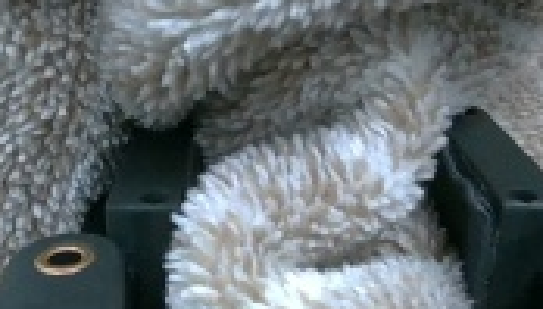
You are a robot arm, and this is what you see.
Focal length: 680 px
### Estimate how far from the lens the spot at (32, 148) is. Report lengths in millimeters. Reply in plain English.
The camera sees the spot at (32, 148) at a depth of 85 millimeters.

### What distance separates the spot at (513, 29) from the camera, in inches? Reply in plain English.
Along the camera's viewing axis, the spot at (513, 29) is 3.6 inches out.

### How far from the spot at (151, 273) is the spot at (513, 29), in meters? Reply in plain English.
The spot at (513, 29) and the spot at (151, 273) sit about 0.057 meters from each other.

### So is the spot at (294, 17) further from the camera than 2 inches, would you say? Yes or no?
yes

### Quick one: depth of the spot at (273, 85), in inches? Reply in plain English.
The spot at (273, 85) lies at roughly 3.3 inches from the camera.

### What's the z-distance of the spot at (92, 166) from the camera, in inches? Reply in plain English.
The distance from the camera to the spot at (92, 166) is 3.5 inches.

